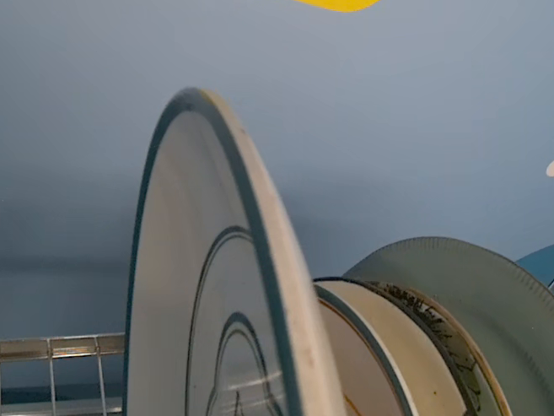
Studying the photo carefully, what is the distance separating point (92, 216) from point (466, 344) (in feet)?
1.054

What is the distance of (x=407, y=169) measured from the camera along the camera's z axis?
521 millimetres

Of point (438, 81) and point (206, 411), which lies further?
point (438, 81)

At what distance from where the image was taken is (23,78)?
0.373 meters

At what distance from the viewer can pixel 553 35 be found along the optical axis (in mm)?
461

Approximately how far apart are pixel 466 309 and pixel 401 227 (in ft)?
1.036

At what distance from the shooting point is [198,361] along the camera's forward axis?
167 millimetres

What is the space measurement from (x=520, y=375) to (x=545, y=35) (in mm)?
331

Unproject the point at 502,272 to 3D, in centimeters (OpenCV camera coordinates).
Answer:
(10.5, 2.8, 25.0)

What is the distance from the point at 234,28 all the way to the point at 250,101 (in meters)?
0.057

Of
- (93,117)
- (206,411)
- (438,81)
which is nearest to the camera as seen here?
(206,411)

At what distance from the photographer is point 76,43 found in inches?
14.40

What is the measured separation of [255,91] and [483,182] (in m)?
0.282

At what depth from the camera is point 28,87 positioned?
37.7 cm

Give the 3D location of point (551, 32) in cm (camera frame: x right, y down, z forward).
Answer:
(24.1, -14.2, 46.0)

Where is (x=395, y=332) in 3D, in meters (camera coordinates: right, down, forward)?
(0.049, 0.047, 0.225)

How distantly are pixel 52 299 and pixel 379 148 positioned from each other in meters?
0.299

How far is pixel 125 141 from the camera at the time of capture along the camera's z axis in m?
0.422

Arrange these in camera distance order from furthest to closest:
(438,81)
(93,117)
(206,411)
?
(438,81) > (93,117) > (206,411)

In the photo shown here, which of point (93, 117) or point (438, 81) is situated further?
point (438, 81)

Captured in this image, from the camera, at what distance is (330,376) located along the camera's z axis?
72 mm

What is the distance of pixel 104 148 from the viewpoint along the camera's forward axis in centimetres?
42.1
